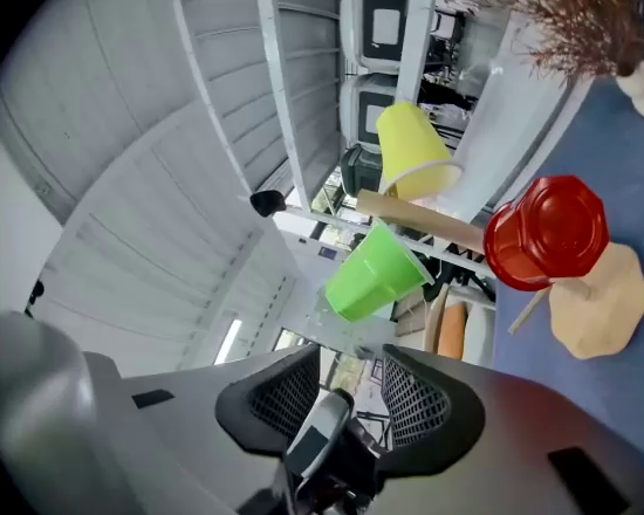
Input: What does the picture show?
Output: A robot gripper's view of a wooden stand on a blue surface, holding yellow, green and red cups, in a room with a white panelled ceiling.
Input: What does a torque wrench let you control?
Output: How tightly a fastener is turned
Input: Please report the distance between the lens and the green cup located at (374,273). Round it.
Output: 13 centimetres
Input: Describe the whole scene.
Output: The view is turned sideways, with a black two-fingered gripper at the bottom edge. A wooden stand with a pale base sits on a blue surface at the right, with a yellow, a green and a shiny red cup on it. Behind are a white ribbed ceiling or wall, storage bins and some dried reddish-brown plant stems.
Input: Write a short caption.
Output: A robot gripper faces colourful cups on a wooden stand.
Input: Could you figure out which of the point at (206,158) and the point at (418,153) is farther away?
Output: the point at (206,158)
